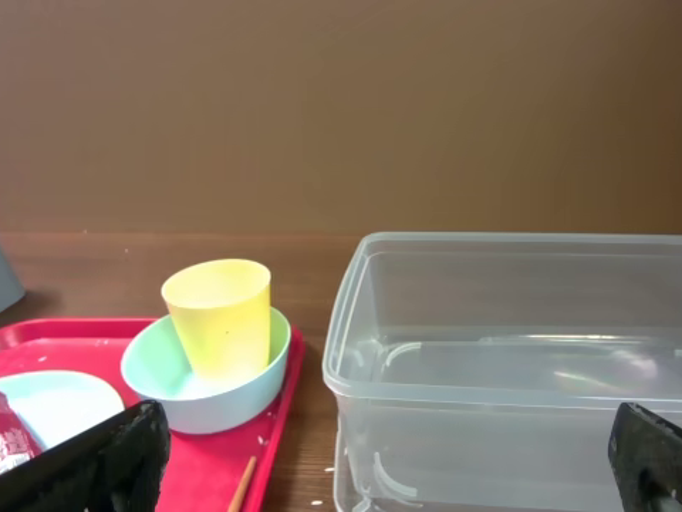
Suppose a robot drags the yellow cup a little to the right. Relative to the image, is that toward the centre or away from the centre?
Toward the centre
If this photo were rotated 90 degrees clockwise, would the yellow cup end up nearer the top or bottom?
Top
